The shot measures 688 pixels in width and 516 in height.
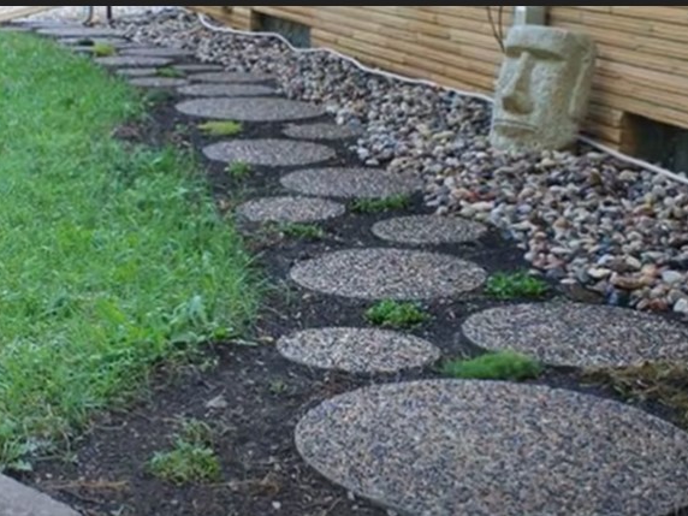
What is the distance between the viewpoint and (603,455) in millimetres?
1772

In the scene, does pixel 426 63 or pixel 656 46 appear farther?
pixel 426 63

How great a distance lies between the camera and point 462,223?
311 centimetres

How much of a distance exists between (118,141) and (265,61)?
207cm

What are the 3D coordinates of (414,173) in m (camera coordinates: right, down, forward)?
(0.22, -0.26, 3.64)

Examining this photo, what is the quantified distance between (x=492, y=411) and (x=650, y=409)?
275 millimetres

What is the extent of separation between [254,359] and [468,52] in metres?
2.70

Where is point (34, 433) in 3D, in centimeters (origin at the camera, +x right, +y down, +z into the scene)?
(-48, 27, 182)

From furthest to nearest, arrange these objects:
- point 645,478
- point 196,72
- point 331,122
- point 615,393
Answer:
point 196,72 → point 331,122 → point 615,393 → point 645,478

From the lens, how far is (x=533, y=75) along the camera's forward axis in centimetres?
377

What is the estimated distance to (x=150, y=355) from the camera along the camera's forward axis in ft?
6.93

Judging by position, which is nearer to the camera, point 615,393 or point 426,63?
point 615,393

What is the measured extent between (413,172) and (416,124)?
654 millimetres

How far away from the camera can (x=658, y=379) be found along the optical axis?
2.07 m

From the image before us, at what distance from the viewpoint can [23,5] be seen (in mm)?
7065

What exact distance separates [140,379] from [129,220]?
0.98 meters

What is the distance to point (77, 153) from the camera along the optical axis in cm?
365

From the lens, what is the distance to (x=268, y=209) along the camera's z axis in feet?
10.3

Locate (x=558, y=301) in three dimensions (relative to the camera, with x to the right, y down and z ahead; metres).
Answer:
(0.46, 0.09, 2.50)

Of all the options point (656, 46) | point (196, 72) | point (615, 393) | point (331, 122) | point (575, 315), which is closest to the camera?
point (615, 393)

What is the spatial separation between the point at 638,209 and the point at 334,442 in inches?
62.6

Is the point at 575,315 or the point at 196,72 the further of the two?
the point at 196,72

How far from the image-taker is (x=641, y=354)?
2199 mm
